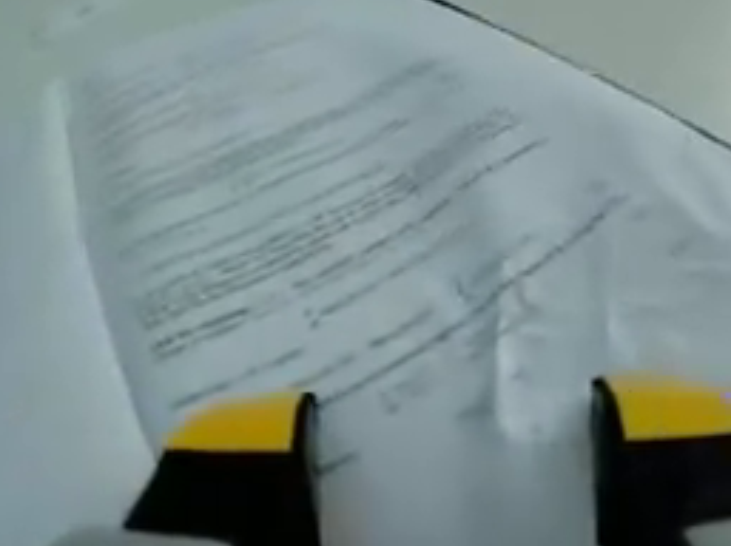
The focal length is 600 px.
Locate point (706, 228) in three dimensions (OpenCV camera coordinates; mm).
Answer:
(89, -8, 140)

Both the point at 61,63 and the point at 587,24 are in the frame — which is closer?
the point at 587,24

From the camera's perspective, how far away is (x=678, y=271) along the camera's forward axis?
13.4 cm

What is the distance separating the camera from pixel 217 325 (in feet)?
0.505

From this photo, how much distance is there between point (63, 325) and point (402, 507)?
11.0cm

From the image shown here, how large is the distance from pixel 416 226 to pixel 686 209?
75 mm

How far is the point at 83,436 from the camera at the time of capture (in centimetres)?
13.7

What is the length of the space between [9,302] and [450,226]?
14.4cm

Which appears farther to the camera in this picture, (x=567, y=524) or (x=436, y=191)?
(x=436, y=191)

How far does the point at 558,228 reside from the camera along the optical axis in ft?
0.498

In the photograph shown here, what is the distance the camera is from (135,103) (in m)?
0.239

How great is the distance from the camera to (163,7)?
353 mm

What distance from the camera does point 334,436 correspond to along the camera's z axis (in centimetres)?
12.8

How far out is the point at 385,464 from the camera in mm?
121

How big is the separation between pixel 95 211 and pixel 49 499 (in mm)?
104

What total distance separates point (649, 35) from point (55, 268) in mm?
264

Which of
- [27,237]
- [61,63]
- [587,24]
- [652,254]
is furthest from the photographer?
[61,63]

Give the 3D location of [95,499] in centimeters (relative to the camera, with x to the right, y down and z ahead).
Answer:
(-6.4, 5.7, 12.6)

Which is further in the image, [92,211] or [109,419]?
[92,211]

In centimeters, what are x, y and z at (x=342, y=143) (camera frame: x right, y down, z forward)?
(-0.8, -4.2, 19.4)

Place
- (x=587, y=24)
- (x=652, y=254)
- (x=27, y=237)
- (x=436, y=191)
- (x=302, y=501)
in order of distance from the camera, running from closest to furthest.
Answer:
1. (x=302, y=501)
2. (x=652, y=254)
3. (x=436, y=191)
4. (x=27, y=237)
5. (x=587, y=24)

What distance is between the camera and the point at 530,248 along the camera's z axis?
0.149 m

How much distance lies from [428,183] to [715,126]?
0.113 m
